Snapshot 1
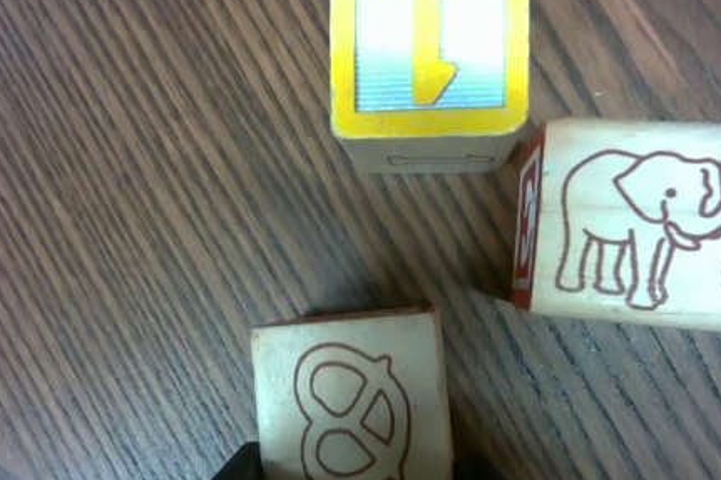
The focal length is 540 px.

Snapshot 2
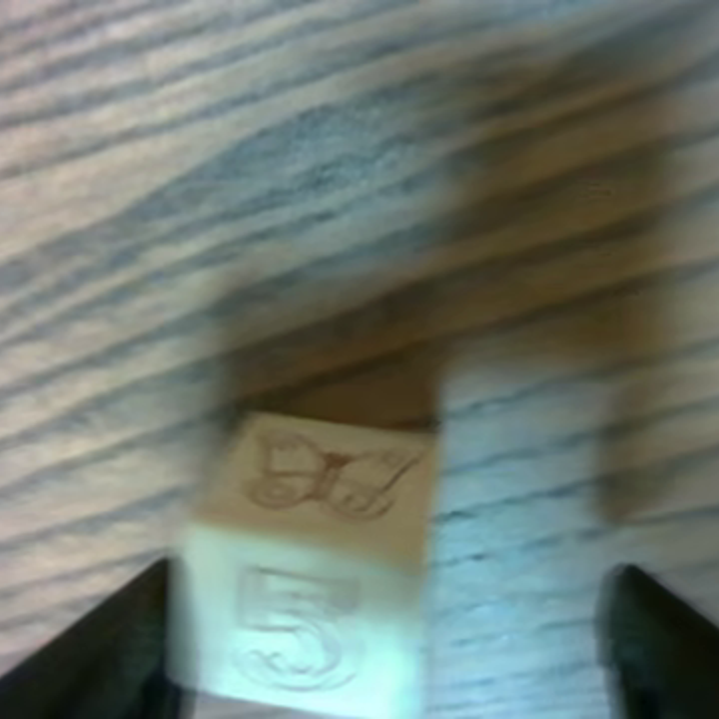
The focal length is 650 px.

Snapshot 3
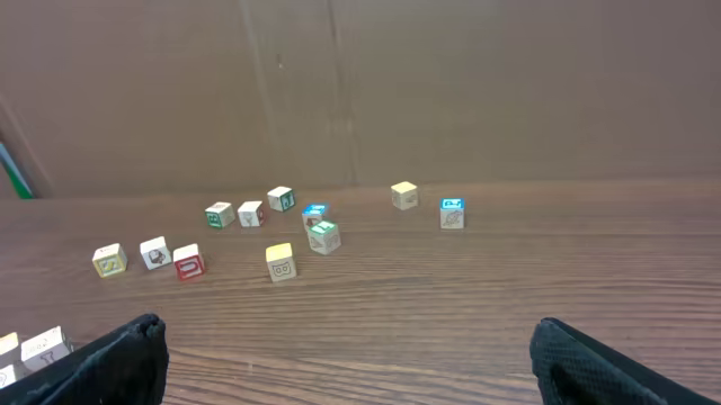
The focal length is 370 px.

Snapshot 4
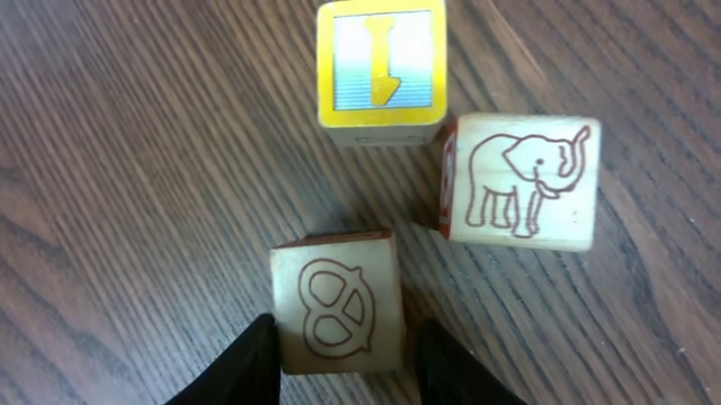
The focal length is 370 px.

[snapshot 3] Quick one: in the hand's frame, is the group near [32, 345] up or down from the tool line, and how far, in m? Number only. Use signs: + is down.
0.193
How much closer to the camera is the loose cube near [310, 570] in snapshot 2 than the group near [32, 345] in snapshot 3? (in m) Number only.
0.260
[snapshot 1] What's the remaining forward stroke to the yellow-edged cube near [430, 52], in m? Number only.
0.016
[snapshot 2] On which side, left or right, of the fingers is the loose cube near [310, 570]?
left
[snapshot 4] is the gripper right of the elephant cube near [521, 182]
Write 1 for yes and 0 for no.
0
